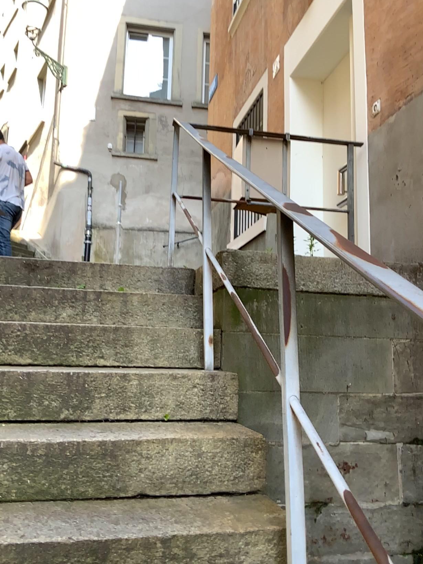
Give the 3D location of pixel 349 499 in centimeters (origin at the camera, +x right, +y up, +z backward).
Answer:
(22, -35, -88)

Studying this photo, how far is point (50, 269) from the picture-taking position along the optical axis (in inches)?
107

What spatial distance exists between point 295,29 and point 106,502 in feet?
14.1

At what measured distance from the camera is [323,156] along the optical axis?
16.2 feet

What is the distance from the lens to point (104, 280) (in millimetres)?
2757

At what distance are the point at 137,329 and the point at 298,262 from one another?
76cm

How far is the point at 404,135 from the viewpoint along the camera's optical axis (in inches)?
118

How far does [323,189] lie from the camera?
4.86m

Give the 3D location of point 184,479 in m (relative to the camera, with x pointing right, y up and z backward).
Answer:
(-0.08, -0.57, -1.59)

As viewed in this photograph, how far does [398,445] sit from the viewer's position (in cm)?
239

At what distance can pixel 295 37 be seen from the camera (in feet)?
15.1

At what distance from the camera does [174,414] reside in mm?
1917

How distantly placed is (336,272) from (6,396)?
1.42m

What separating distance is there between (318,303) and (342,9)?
269 centimetres

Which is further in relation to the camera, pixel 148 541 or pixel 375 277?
pixel 148 541

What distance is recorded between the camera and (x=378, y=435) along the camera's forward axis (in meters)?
2.38

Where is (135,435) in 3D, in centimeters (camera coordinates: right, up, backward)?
(-22, -45, -161)

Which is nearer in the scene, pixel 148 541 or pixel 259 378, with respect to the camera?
pixel 148 541

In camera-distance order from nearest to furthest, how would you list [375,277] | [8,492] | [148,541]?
[375,277], [148,541], [8,492]

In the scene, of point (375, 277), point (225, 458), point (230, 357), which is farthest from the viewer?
point (230, 357)

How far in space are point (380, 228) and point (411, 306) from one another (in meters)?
2.70

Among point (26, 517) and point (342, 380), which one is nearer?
point (26, 517)

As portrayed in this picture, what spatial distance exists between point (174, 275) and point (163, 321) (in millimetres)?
438
